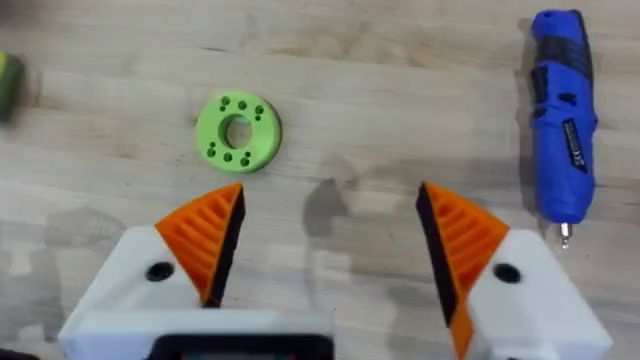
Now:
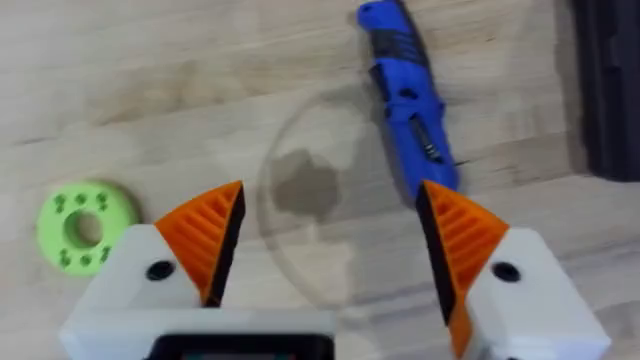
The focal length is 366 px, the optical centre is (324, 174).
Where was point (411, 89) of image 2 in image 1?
[572, 96]
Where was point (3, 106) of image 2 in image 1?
[204, 16]
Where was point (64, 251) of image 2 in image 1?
[213, 143]
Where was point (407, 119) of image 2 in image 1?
[561, 122]
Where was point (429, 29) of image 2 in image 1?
[597, 52]
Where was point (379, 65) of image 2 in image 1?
[545, 67]
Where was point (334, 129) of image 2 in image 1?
[476, 116]
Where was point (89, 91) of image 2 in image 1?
[275, 23]
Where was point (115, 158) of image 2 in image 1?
[275, 84]
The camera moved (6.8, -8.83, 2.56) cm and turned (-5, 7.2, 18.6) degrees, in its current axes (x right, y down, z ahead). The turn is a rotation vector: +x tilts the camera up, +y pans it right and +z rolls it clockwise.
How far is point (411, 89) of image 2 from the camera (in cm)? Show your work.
In image 1: (572, 96)
Lens distortion: small
Without the rotation = (572, 96) rotated by (5, -7.2, -18.6) degrees = (477, 3)
Disparity in y = 3 - 89 = -86 px
Pixels from centre = 3 - 174 = -171 px
Depth = (focal length · move down - pixels from centre · move ahead) / disparity = (366 · (-8.83) - (-171) · 2.56) / (-86) = (-3231.78 - (-437.76)) / (-86) = -2794.02 / (-86) = 32.5 cm
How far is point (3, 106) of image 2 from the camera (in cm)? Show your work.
In image 1: (204, 16)
Lens distortion: small
Without the rotation = (204, 16) rotated by (5, -7.2, -18.6) degrees = (90, 26)
Disparity in x = 90 - 3 = 87 px
Pixels from centre = 90 - 324 = -234 px
Depth = (focal length · move right - pixels from centre · move ahead) / disparity = (366 · 6.8 - (-234) · 2.56) / 87 = (2488.8 - (-599.04)) / 87 = 3087.84 / 87 = 35.5 cm
